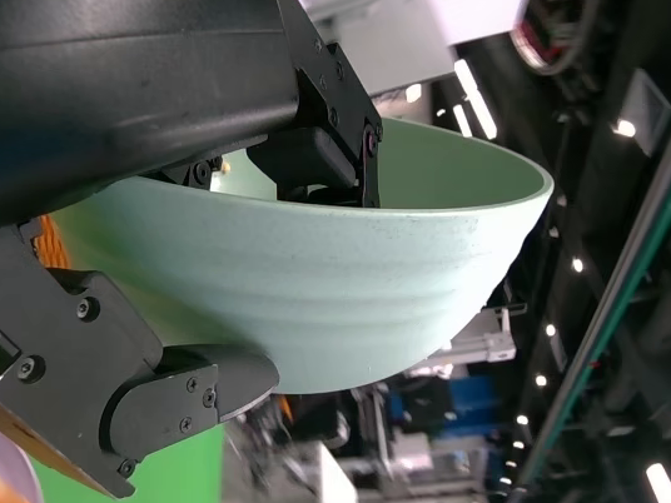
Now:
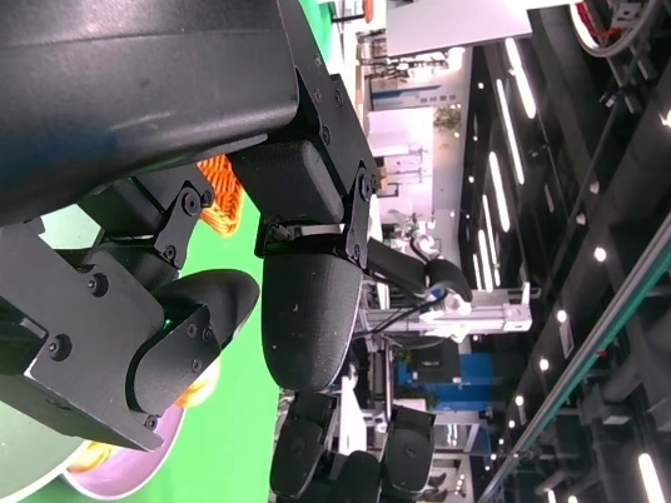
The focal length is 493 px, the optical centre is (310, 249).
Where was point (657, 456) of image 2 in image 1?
[668, 463]
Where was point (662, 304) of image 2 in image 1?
[646, 309]
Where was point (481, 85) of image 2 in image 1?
[441, 112]
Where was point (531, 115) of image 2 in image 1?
[491, 135]
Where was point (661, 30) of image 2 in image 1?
[599, 45]
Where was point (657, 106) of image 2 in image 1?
[607, 117]
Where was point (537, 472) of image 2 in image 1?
[551, 492]
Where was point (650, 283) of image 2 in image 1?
[630, 289]
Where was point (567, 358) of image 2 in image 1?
[562, 372]
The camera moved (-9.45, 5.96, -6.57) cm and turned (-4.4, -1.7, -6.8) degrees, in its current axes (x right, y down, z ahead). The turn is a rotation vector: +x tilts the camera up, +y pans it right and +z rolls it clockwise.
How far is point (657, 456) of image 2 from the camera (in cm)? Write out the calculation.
In image 1: (668, 463)
Lens distortion: too large to triangulate
Estimated depth ≈ 438.2 cm
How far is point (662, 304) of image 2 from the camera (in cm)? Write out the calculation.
In image 1: (646, 309)
Lens distortion: too large to triangulate
Estimated depth ≈ 425.5 cm
